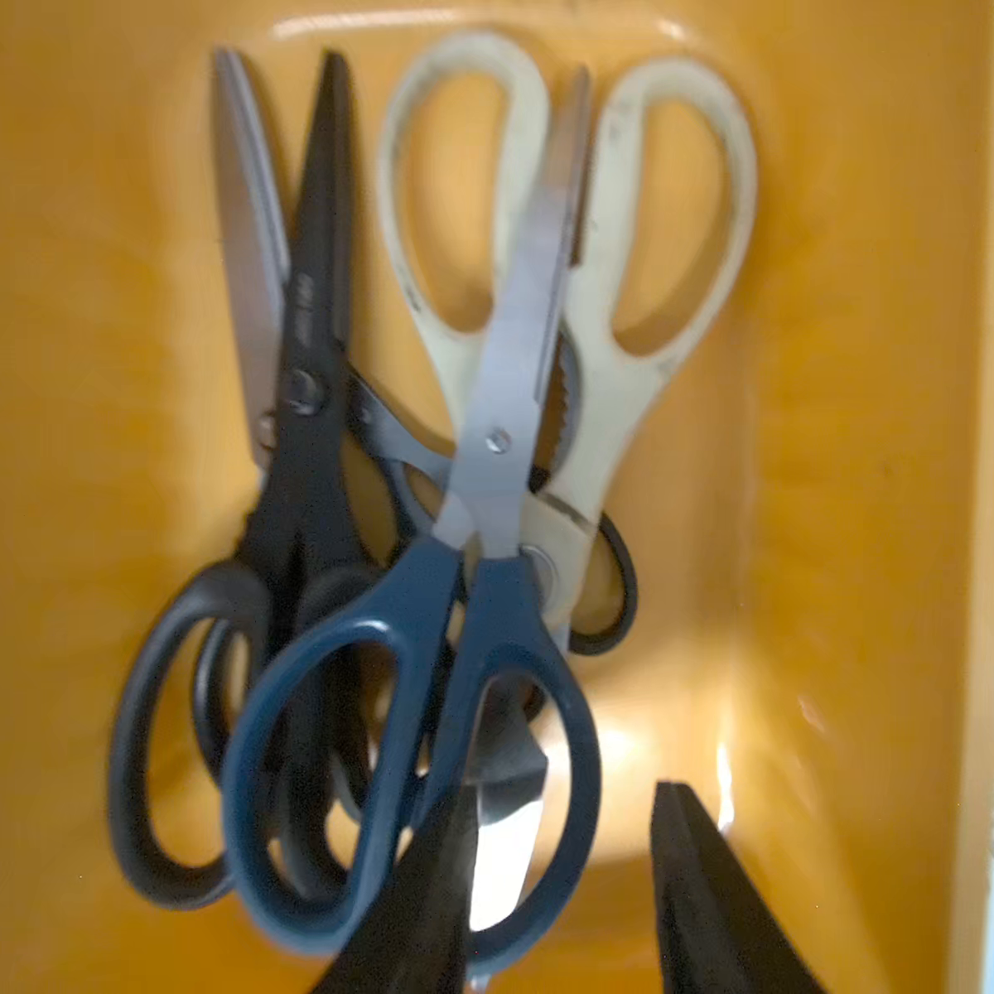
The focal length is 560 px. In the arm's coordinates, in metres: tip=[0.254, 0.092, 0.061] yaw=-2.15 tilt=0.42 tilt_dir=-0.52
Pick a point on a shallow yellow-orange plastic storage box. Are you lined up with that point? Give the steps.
Shallow yellow-orange plastic storage box: pixel (27, 470)
Where the gripper would land: (567, 794)
Gap right in the image ~ -0.096 m
Gap up in the image ~ 0.054 m
Image right, in the arm's axes = (cos(yaw), sin(yaw)) = (cos(-2.15), sin(-2.15)) = (-0.547, -0.837)
Image up, in the arm's axes = (-sin(yaw), cos(yaw)) = (0.837, -0.547)
Move = gap right * image right + gap up * image up = -0.096 * (-0.547, -0.837) + 0.054 * (0.837, -0.547) = (0.098, 0.051) m
Target = tip + move = (0.254, 0.092) + (0.098, 0.051) = (0.352, 0.143) m
Distance to move = sqrt(0.098**2 + 0.051**2) = 0.110 m
Lined up (within 0.02 m)? 0.110 >= 0.02, so no
